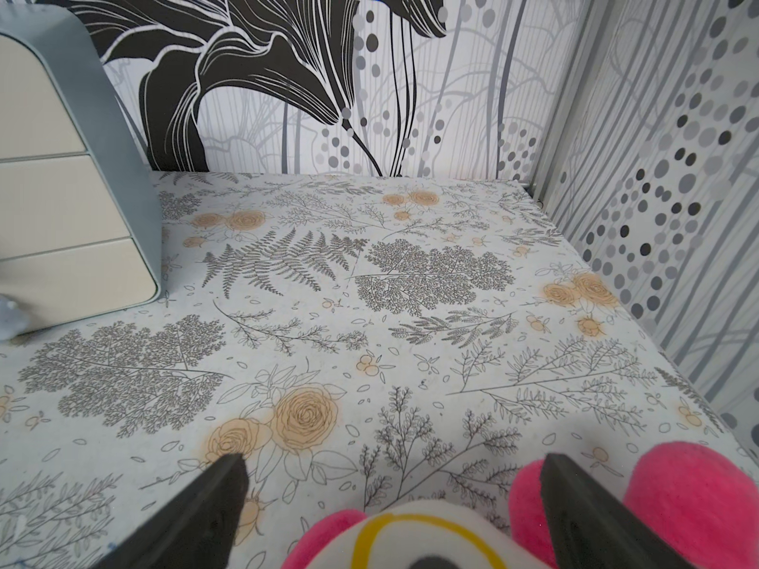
To grab the bottom drawer at [69, 284], do I steer left or right?
Answer: Left.
